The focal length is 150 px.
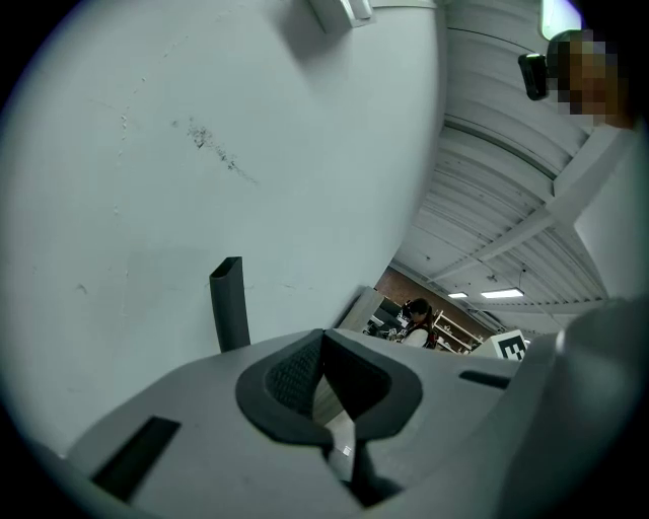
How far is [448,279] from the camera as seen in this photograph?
141.34 inches

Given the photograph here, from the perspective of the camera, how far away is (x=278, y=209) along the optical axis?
0.22 meters

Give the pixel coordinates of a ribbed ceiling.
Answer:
(488, 202)

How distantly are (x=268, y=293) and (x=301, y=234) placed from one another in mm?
141

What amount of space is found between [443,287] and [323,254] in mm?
5583

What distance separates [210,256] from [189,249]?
3.0 cm

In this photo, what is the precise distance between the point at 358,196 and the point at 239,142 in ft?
1.08

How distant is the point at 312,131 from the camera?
0.617ft

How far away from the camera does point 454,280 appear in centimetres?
337.3

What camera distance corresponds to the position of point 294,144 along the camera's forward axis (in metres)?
0.18

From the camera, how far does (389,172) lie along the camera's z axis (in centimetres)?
48.9

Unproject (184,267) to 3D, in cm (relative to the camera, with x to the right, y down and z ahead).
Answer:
(-17.2, 1.1, 14.7)

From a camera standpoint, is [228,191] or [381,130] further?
[381,130]

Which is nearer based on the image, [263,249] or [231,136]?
[231,136]

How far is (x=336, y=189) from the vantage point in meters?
0.31

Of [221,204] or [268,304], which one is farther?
[268,304]

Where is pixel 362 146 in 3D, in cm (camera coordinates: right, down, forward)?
(8.2, -25.0, 29.2)

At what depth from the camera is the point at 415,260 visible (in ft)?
13.31
